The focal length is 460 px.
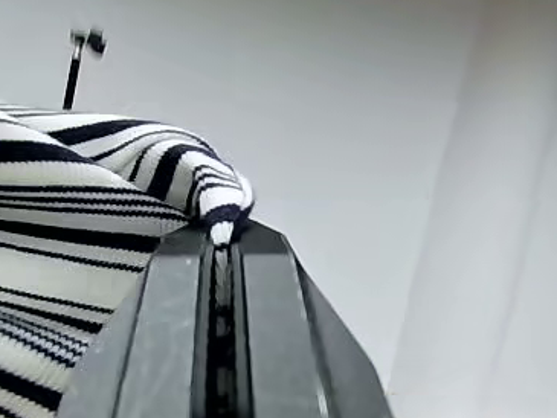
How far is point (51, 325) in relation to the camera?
9.7cm

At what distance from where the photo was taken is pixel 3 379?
0.306 feet

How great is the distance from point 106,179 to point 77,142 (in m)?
0.023

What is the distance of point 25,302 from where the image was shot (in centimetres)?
9.7

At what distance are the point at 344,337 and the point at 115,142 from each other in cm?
7.5

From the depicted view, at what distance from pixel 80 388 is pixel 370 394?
37mm

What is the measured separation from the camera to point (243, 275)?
0.071m

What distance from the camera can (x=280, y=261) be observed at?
0.074 metres

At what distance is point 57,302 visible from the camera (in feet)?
0.321

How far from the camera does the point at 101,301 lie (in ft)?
0.325

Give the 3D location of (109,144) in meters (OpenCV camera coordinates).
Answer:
(-0.041, -0.016, 0.109)

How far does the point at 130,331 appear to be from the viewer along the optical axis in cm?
6.2

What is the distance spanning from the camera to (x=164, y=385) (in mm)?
57

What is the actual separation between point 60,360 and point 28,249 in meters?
0.025

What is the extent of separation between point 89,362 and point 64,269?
4.6cm

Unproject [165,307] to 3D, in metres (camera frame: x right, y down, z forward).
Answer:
(-0.016, 0.014, 0.066)

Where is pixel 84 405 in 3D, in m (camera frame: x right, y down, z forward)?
(-0.024, 0.024, 0.056)
